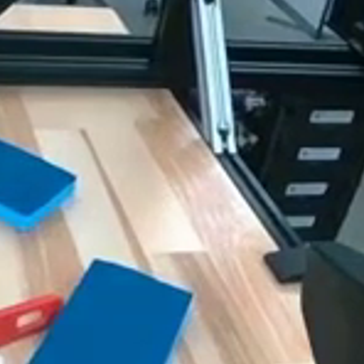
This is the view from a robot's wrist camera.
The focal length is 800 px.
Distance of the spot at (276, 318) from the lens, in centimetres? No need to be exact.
49 centimetres

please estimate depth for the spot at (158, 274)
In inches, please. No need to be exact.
20 inches

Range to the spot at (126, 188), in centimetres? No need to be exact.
58 centimetres

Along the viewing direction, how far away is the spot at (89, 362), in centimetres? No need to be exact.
41 centimetres

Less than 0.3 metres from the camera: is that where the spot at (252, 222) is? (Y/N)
N

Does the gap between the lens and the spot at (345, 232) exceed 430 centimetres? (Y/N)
N

